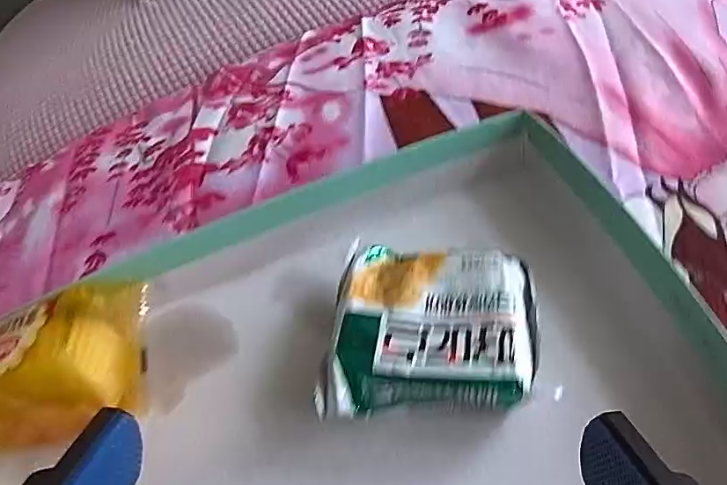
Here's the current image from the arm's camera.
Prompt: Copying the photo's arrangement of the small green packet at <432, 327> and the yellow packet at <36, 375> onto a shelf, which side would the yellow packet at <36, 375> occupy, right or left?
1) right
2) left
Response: 2) left

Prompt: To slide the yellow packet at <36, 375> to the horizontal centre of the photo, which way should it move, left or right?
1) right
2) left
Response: 1) right

